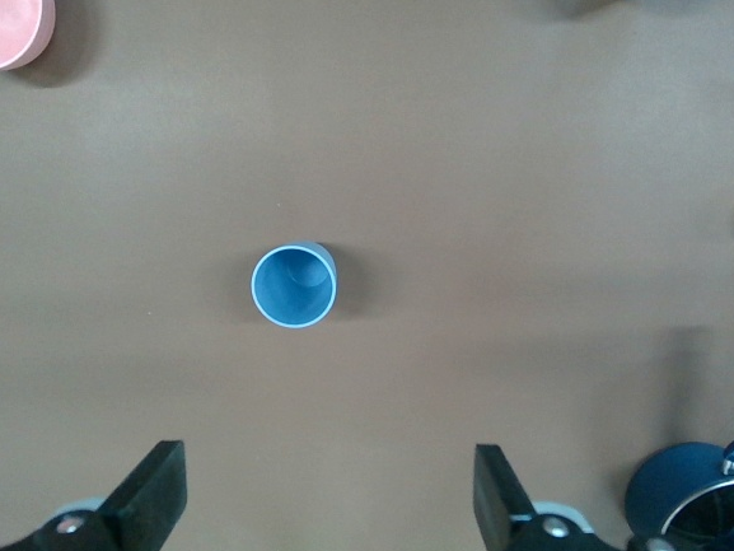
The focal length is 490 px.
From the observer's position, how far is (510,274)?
557 millimetres

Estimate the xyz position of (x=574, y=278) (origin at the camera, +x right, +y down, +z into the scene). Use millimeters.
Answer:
(235, 3, 556)

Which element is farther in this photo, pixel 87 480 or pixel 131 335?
pixel 87 480

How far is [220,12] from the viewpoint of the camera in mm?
505

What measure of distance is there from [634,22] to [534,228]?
22.8 cm

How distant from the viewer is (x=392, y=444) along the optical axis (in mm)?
607

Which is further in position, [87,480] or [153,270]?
[87,480]

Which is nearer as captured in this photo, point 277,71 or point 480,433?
point 277,71

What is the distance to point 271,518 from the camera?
635 millimetres

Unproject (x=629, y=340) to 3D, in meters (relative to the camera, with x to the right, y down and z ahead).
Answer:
(0.306, 0.076, 0.571)

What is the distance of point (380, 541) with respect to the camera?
25.13 inches

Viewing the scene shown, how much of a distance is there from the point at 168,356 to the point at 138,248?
0.134 meters

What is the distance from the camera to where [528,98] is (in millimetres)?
516

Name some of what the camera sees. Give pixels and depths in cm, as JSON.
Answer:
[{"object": "upright cup", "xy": [294, 286], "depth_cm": 53.9}, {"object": "pink bowl", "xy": [3, 15], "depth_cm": 50.2}]

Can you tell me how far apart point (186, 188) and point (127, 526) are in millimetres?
480

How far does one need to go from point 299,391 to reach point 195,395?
129 mm

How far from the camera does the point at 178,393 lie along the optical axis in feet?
1.967

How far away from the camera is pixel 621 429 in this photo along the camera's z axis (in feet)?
1.953
